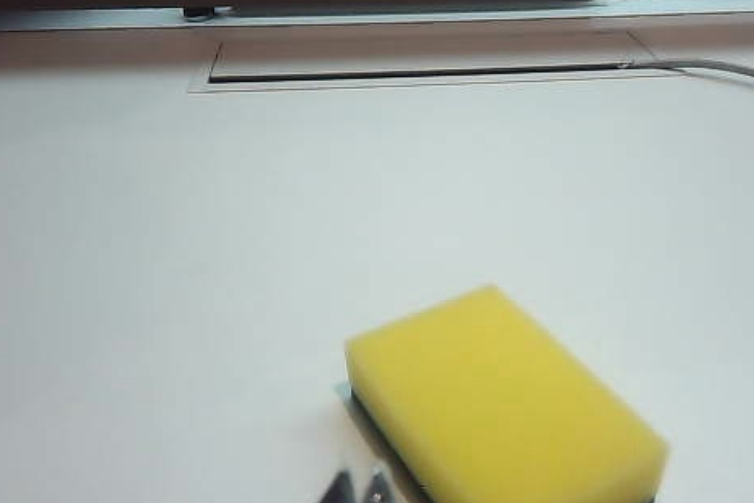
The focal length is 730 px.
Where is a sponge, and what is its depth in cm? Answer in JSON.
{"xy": [522, 447], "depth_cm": 24.4}
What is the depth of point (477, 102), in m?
0.556
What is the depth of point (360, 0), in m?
0.690
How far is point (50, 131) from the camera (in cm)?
50.4
